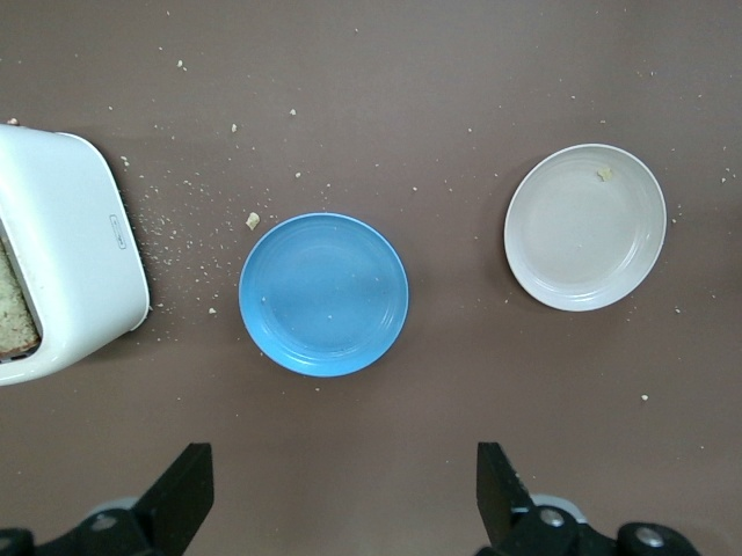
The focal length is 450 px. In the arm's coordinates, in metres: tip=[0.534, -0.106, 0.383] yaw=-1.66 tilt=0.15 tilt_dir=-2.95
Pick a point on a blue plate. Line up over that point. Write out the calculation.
Blue plate: pixel (322, 283)
Where the gripper would land: (352, 260)
Error right in the image: about -0.036 m
Error up in the image: about -0.026 m
Image right, in the arm's axes = (cos(yaw), sin(yaw)) = (cos(-1.66), sin(-1.66)) = (-0.089, -0.996)
Image up, in the arm's axes = (-sin(yaw), cos(yaw)) = (0.996, -0.089)
Move = error right * image right + error up * image up = -0.036 * (-0.089, -0.996) + (-0.026) * (0.996, -0.089) = (-0.023, 0.038) m
Target = tip + move = (0.534, -0.106) + (-0.023, 0.038) = (0.511, -0.068) m
Length of the move = sqrt((-0.023)^2 + 0.038^2) = 0.044 m
Lined up before moving (within 0.02 m)? 0.044 >= 0.02, so no
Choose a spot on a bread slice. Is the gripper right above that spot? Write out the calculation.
Bread slice: pixel (19, 335)
Where the gripper would land: (352, 260)
Error right in the image: about -0.273 m
Error up in the image: about -0.022 m
Image right, in the arm's axes = (cos(yaw), sin(yaw)) = (cos(-1.66), sin(-1.66)) = (-0.089, -0.996)
Image up, in the arm's axes = (-sin(yaw), cos(yaw)) = (0.996, -0.089)
Move = error right * image right + error up * image up = -0.273 * (-0.089, -0.996) + (-0.022) * (0.996, -0.089) = (0.002, 0.274) m
Target = tip + move = (0.534, -0.106) + (0.002, 0.274) = (0.536, 0.168) m
Length of the move = sqrt(0.002^2 + 0.274^2) = 0.274 m
Lined up (within 0.02 m)? 0.274 >= 0.02, so no
